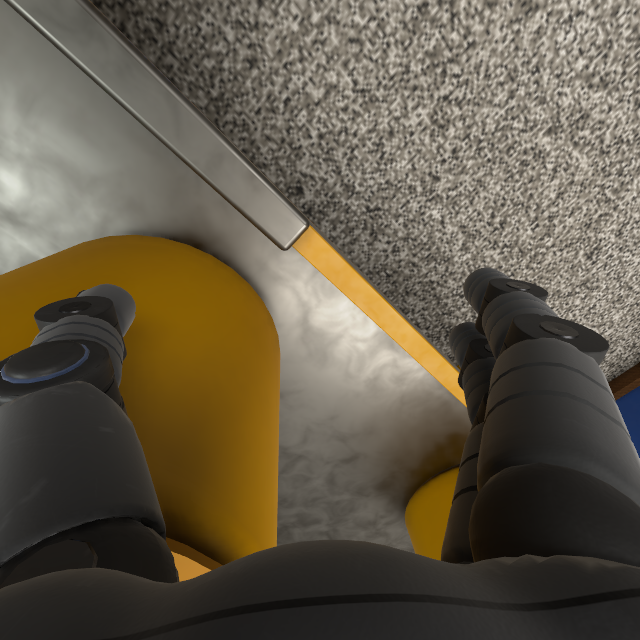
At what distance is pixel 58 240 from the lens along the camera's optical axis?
374 millimetres

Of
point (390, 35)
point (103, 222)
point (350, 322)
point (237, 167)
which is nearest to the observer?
point (237, 167)

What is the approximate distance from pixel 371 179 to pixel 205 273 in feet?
3.384

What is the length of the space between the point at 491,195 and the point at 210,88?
3.680ft

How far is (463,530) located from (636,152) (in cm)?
185.7

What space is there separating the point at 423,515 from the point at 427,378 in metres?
0.308

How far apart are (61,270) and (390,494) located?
715 mm

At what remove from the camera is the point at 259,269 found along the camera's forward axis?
417mm

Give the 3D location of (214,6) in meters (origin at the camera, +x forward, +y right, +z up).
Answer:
(0.913, -0.316, 0.939)

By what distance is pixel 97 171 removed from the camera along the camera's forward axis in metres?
0.346

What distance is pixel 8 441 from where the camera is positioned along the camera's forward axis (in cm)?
6.0

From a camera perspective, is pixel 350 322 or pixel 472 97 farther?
pixel 472 97

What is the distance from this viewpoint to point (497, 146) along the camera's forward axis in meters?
1.171

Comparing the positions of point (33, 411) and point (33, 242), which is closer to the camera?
point (33, 411)

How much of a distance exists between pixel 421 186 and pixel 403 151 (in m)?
0.151

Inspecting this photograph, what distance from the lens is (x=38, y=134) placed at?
1.066ft

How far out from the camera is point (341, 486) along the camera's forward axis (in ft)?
2.139

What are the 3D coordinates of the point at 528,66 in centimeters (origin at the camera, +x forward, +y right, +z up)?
(106.4, 72.7, 88.4)

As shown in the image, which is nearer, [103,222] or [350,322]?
[103,222]

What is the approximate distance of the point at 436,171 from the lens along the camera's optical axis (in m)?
1.190

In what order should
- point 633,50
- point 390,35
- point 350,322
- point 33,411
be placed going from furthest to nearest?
point 633,50, point 390,35, point 350,322, point 33,411

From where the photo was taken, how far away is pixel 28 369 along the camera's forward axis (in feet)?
0.247

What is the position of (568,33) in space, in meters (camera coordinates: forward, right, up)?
(1.033, 0.841, 0.970)
